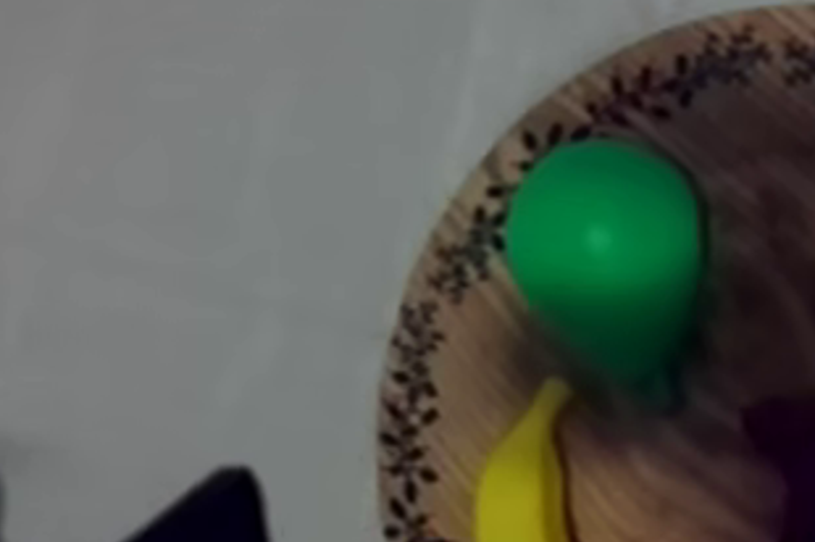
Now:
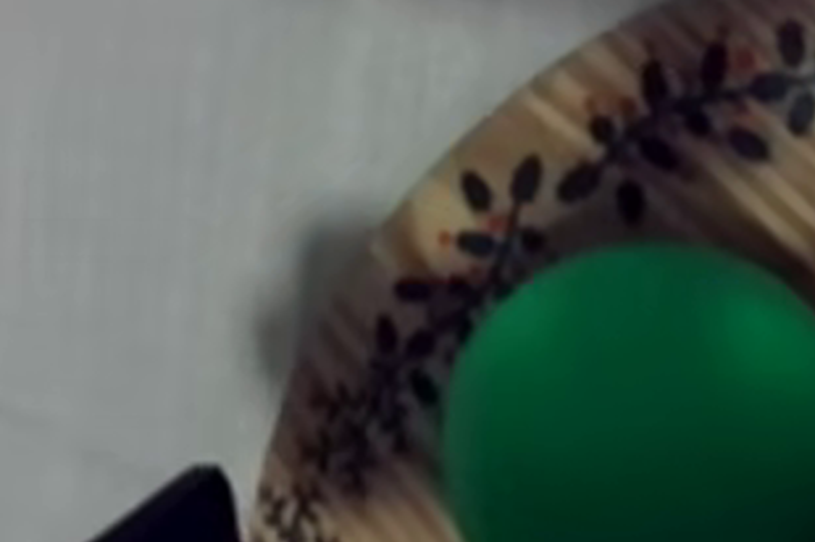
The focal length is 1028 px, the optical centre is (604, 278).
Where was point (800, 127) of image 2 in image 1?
[685, 104]
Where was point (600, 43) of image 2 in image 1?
[593, 68]
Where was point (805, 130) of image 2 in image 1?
[687, 105]
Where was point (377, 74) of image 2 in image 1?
[482, 88]
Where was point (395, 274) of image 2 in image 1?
[486, 184]
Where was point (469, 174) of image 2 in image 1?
[526, 132]
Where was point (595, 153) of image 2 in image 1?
[588, 120]
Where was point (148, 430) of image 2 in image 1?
[333, 287]
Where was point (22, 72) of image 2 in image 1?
[269, 88]
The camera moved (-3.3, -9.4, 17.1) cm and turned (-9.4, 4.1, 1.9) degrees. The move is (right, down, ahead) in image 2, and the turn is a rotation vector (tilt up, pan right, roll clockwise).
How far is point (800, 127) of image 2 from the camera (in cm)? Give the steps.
In image 1: (685, 104)
Lens distortion: small
With the camera's turn undone = (685, 104) rotated by (9.4, -4.1, -1.9) degrees = (604, -77)
Parallax in y = -77 − 127 = -204 px
Pixels from centre = -77 − 278 = -355 px
Depth = (focal length × move down − pixels from centre × move ahead) / parallax = (1028 × (-9.4) − (-355) × 17.1) / (-204) = (-9663.2 − (-6070.5)) / (-204) = -3592.7 / (-204) = 17.6 cm
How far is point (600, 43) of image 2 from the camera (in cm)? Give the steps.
In image 1: (593, 68)
Lens distortion: small
With the camera's turn undone = (593, 68) rotated by (9.4, -4.1, -1.9) degrees = (506, -115)
Parallax in y = -115 − 43 = -158 px
Pixels from centre = -115 − 278 = -393 px
Depth = (focal length × move down − pixels from centre × move ahead) / parallax = (1028 × (-9.4) − (-393) × 17.1) / (-158) = (-9663.2 − (-6720.3)) / (-158) = -2942.9 / (-158) = 18.6 cm
